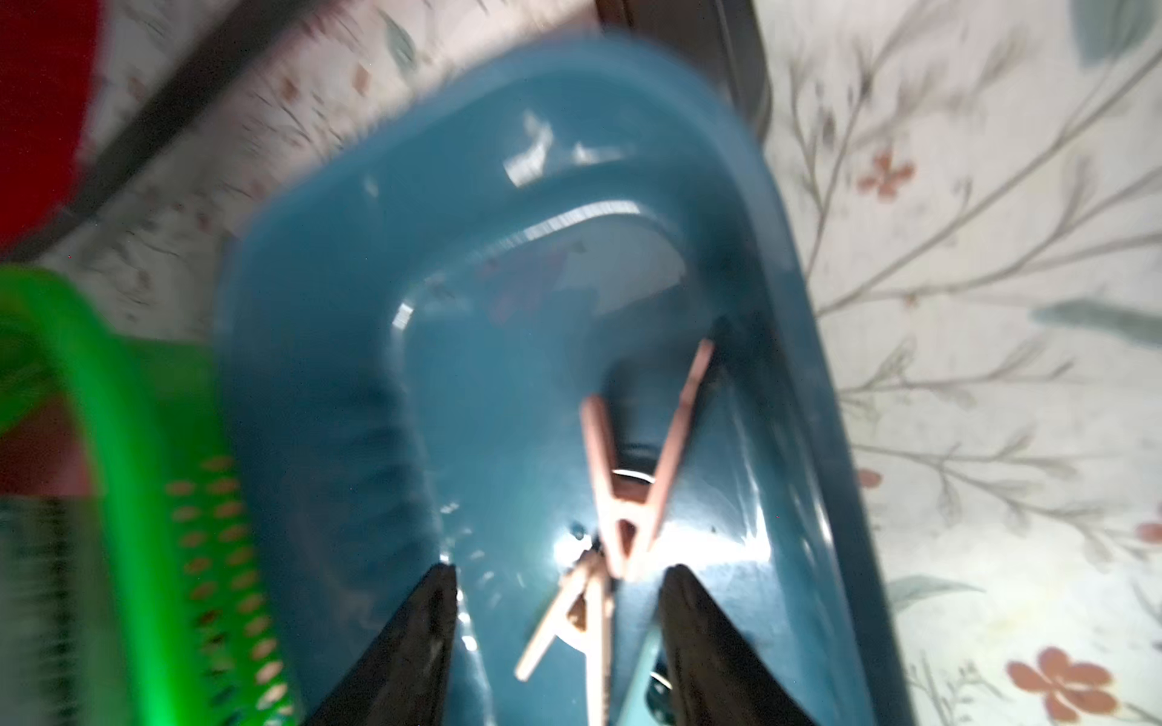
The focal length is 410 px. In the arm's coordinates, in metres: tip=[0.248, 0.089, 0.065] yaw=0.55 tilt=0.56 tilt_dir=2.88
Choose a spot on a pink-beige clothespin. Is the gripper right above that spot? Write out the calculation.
Pink-beige clothespin: pixel (627, 497)
Where the gripper would land: (611, 520)
Error right in the picture ~ 0.005 m
Error up in the picture ~ 0.008 m
Picture right, in the arm's axes = (cos(yaw), sin(yaw)) = (cos(0.55), sin(0.55)) = (0.853, 0.523)
Picture up, in the arm's axes = (-sin(yaw), cos(yaw)) = (-0.523, 0.853)
Move = error right * picture right + error up * picture up = 0.005 * (0.853, 0.523) + 0.008 * (-0.523, 0.853) = (0.000, 0.009) m
Goal = tip + move = (0.248, 0.089) + (0.000, 0.009) = (0.248, 0.098) m
Length of the move = sqrt(0.000**2 + 0.009**2) = 0.009 m
Lined up (within 0.02 m)? 0.009 < 0.02, so yes
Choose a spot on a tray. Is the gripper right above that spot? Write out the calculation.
Tray: pixel (328, 300)
Where the gripper would land: (611, 520)
Error right in the picture ~ -0.103 m
Error up in the picture ~ 0.065 m
Picture right, in the arm's axes = (cos(yaw), sin(yaw)) = (cos(0.55), sin(0.55)) = (0.853, 0.523)
Picture up, in the arm's axes = (-sin(yaw), cos(yaw)) = (-0.523, 0.853)
Move = error right * picture right + error up * picture up = -0.103 * (0.853, 0.523) + 0.065 * (-0.523, 0.853) = (-0.122, 0.002) m
Goal = tip + move = (0.248, 0.089) + (-0.122, 0.002) = (0.126, 0.091) m
Length of the move = sqrt((-0.122)**2 + 0.002**2) = 0.122 m
Lined up (within 0.02 m)? 0.122 >= 0.02, so no
